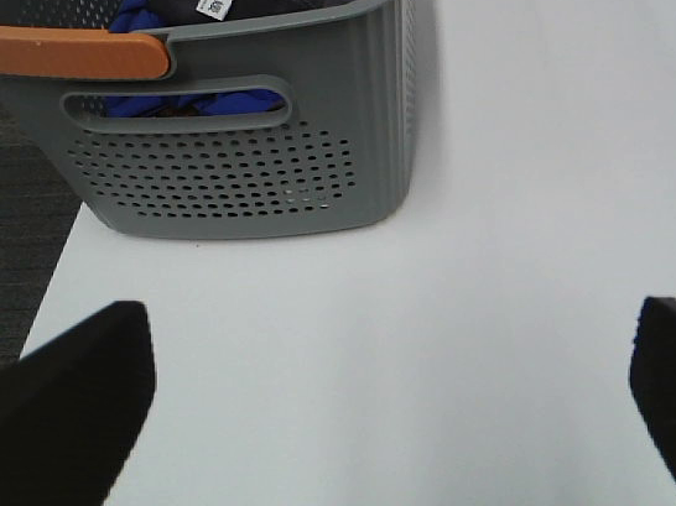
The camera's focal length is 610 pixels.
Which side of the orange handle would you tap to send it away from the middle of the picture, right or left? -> right
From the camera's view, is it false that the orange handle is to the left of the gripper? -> no
